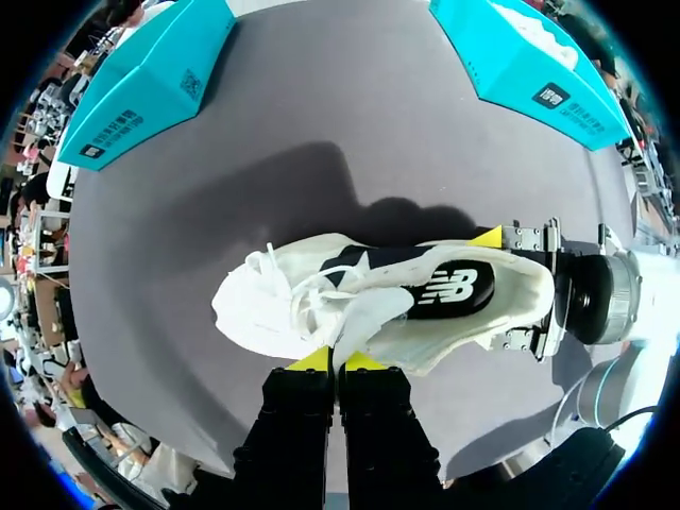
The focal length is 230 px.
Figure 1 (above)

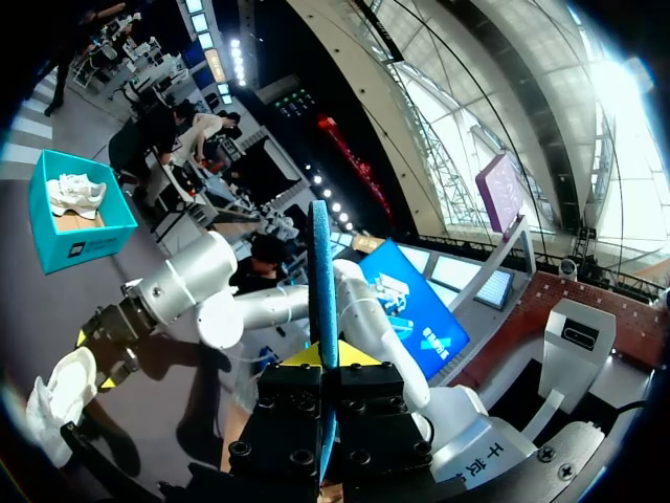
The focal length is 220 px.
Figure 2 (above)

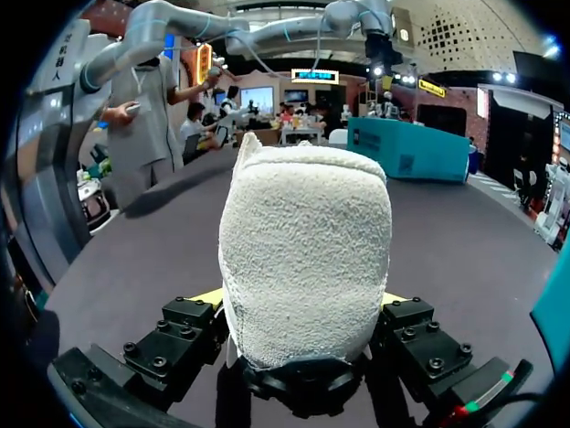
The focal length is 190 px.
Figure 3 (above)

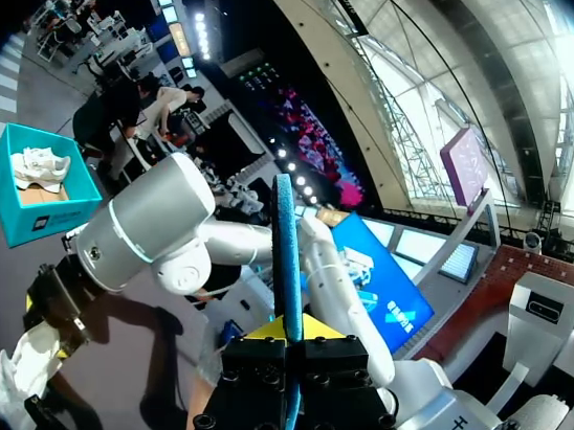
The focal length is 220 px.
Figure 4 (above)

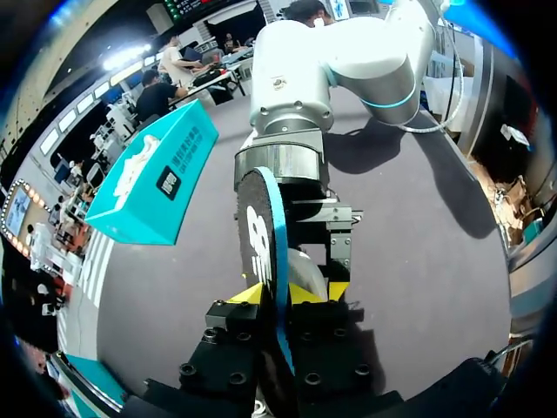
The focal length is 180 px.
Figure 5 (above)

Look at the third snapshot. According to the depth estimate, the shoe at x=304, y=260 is 0.060 m from the camera.
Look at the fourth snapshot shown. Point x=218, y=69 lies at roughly 5.511 m from the camera.
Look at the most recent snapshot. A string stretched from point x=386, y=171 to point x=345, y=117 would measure 0.203 m.
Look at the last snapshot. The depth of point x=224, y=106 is 0.659 m.
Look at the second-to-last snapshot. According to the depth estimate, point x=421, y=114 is 4.423 m from the camera.
